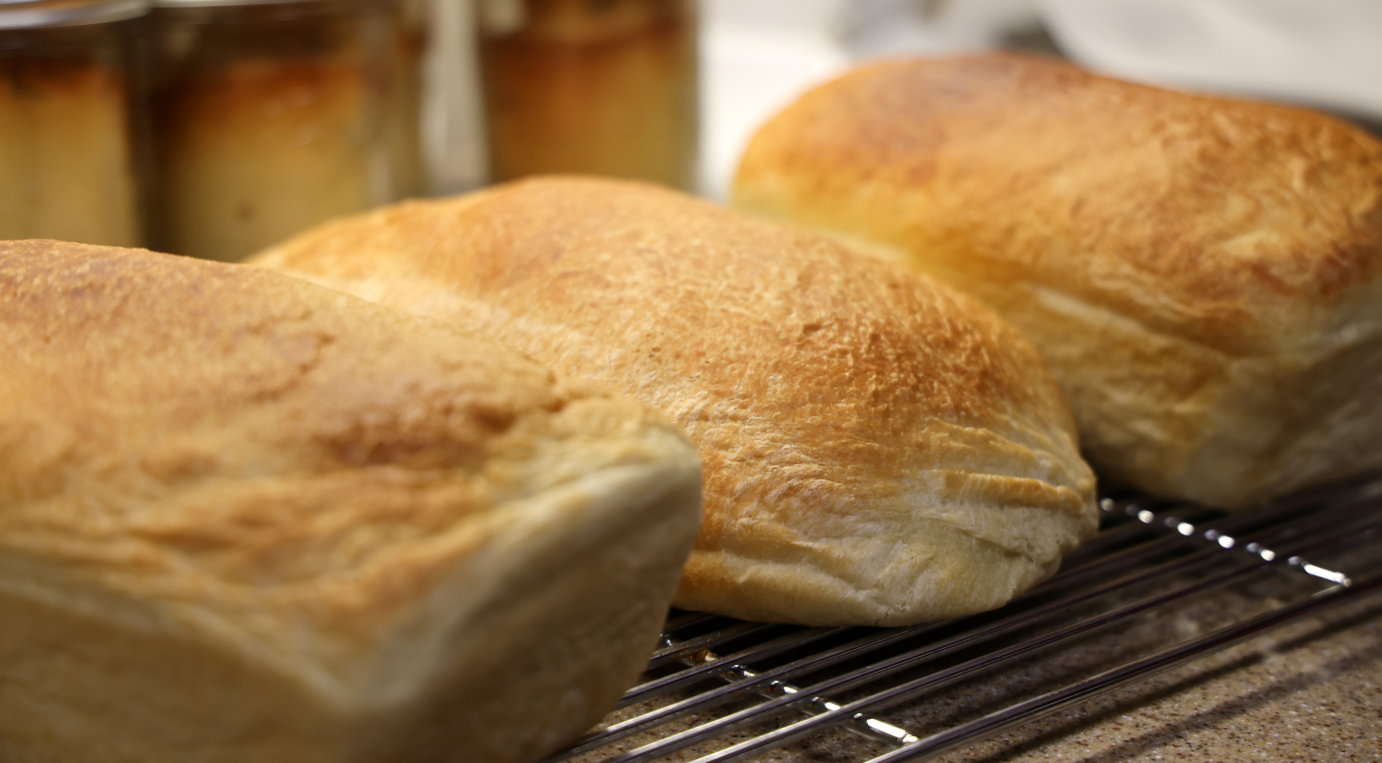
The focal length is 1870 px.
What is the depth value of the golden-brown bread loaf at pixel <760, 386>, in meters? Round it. 0.40 m.
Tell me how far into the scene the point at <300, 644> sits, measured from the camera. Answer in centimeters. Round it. 30 cm.
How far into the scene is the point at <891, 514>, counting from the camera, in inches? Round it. 15 in.
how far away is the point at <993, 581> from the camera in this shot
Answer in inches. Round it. 16 in.
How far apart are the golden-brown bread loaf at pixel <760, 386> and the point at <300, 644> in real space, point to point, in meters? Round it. 0.13 m.
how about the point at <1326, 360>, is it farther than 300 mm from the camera Yes.
